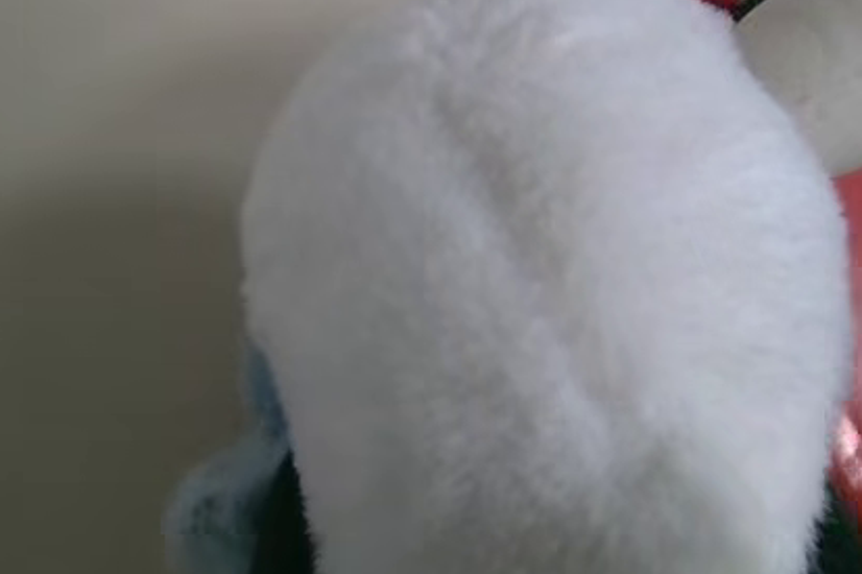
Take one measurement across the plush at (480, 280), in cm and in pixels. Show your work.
Actual size ≈ 5.4 cm
Endpoints: (245, 205), (843, 396)
Size in pixels = √((843 − 245)² + (396 − 205)²) = 628 px
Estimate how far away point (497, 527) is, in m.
0.059
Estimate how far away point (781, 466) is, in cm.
6.1
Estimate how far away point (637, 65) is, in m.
0.066
